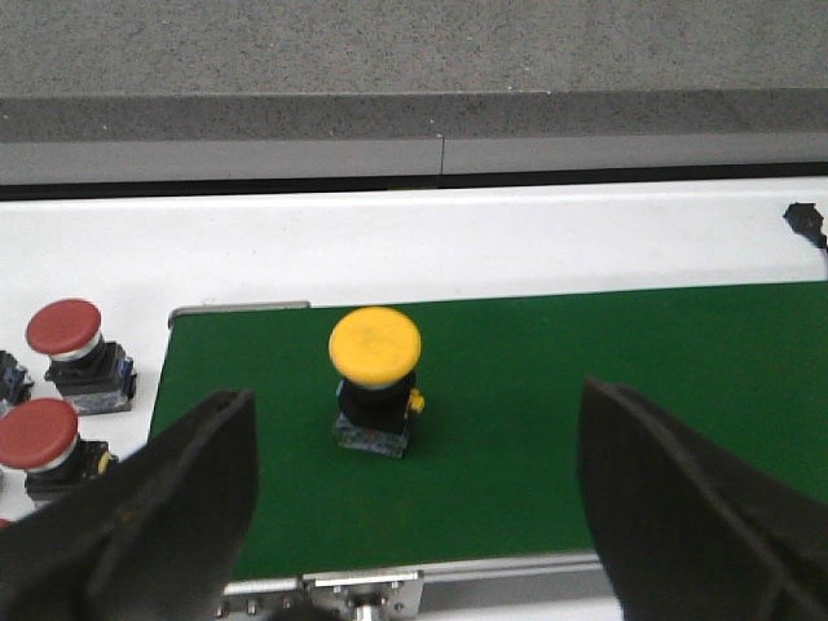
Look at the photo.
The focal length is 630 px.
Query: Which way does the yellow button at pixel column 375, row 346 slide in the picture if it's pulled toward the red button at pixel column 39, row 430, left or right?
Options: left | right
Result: left
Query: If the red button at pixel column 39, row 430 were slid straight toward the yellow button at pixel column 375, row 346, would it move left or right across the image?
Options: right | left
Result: right
